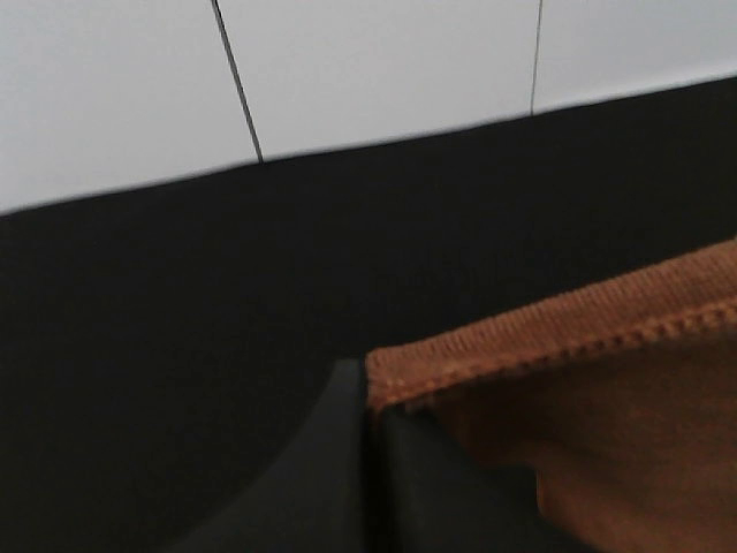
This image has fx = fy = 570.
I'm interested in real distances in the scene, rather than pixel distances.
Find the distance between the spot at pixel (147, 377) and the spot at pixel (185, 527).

156 mm

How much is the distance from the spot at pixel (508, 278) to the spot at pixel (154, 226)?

432 mm

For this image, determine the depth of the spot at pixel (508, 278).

590 mm

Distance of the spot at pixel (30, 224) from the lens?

748 mm

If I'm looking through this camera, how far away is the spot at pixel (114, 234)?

708 mm

